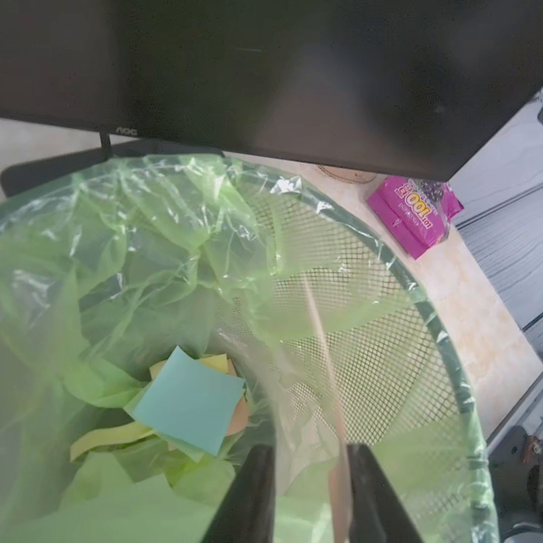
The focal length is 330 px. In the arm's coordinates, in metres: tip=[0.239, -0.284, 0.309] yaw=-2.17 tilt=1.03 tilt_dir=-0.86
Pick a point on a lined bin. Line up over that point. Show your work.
Lined bin: at (422, 298)
Going straight down, the gripper lands at: (192, 453)
Offset right in the image ≈ 0.087 m
Offset up in the image ≈ 0.067 m
Image right, in the arm's axes = (cos(yaw), sin(yaw)) = (cos(-2.17), sin(-2.17)) = (-0.564, -0.826)
Image up, in the arm's axes = (-sin(yaw), cos(yaw)) = (0.826, -0.564)
Move = offset right * image right + offset up * image up = 0.087 * (-0.564, -0.826) + 0.067 * (0.826, -0.564) = (0.006, -0.110) m
New position = tip + move = (0.239, -0.284) + (0.006, -0.110) = (0.245, -0.394) m
Distance to move = sqrt(0.006^2 + (-0.110)^2) = 0.110 m
Lined up already (within 0.02 m)? 0.110 >= 0.02, so no
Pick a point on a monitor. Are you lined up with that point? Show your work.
Monitor: at (173, 52)
Going straight down, the gripper lands at: (192, 453)
Offset right in the image ≈ -0.063 m
Offset up in the image ≈ 0.191 m
Image right, in the arm's axes = (cos(yaw), sin(yaw)) = (cos(-2.17), sin(-2.17)) = (-0.564, -0.826)
Image up, in the arm's axes = (-sin(yaw), cos(yaw)) = (0.826, -0.564)
Move = offset right * image right + offset up * image up = -0.063 * (-0.564, -0.826) + 0.191 * (0.826, -0.564) = (0.193, -0.056) m
New position = tip + move = (0.239, -0.284) + (0.193, -0.056) = (0.432, -0.340) m
Distance to move = sqrt(0.193^2 + (-0.056)^2) = 0.201 m
Lined up (within 0.02 m)? 0.201 >= 0.02, so no
